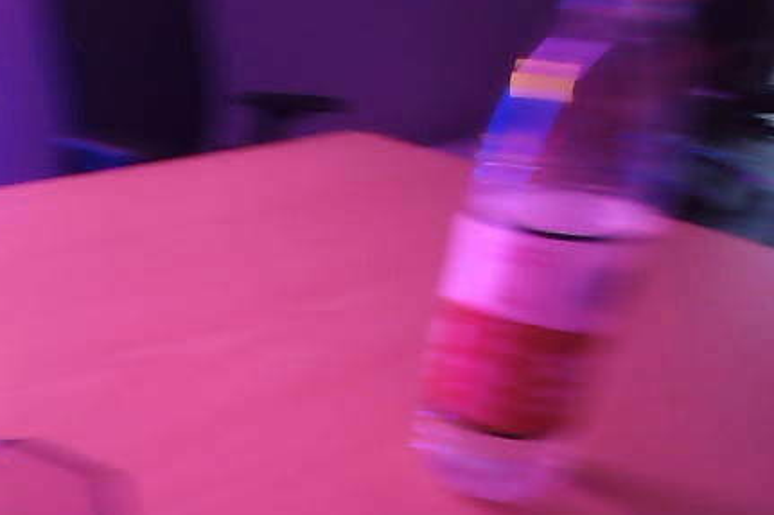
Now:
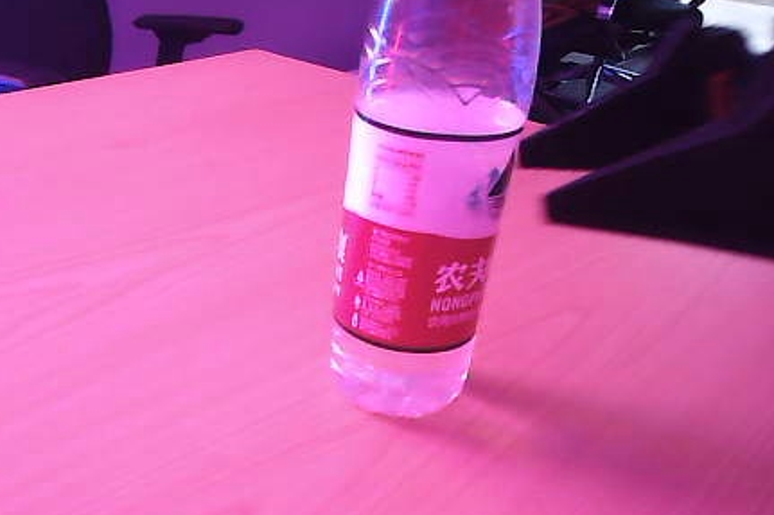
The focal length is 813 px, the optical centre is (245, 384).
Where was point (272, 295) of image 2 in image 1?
[364, 372]
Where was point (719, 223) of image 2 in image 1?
out of view
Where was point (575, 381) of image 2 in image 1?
[674, 474]
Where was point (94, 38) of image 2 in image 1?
[198, 115]
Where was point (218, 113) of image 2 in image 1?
[316, 192]
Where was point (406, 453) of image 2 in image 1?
out of view
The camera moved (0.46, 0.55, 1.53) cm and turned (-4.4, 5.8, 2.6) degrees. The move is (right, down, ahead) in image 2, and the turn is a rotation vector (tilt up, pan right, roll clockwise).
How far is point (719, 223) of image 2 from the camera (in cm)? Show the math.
Match in image 1: out of view, so can't triangulate
Estimated depth ≈ 26.9 cm
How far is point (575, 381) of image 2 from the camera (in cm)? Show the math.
Match in image 1: (674, 474)
Lens distortion: small
With the camera's turn undone = (674, 474) rotated by (4.4, -5.8, -2.6) degrees = (574, 392)
Parallax in y = 392 − 381 = 11 px
Pixels from centre = 392 − 384 = 8 px
Depth = (focal length × move down − pixels from centre × move ahead) / parallax = (813 × 0.55 − 8 × 1.53) / 11 = (447.15 − 12.24) / 11 = 434.91 / 11 = 39.5 cm
